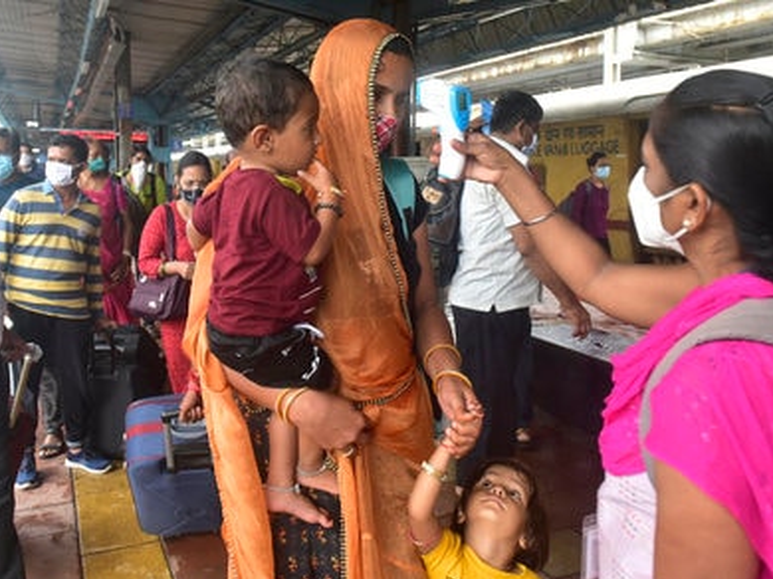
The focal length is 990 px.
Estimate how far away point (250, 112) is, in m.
1.725
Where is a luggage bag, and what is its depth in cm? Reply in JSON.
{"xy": [175, 482], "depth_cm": 298.2}
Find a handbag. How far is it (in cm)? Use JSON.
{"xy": [161, 288], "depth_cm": 372.2}
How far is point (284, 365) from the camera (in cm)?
171.3
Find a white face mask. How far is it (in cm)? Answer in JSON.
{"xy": [653, 215], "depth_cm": 146.1}
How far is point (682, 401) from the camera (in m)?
1.276
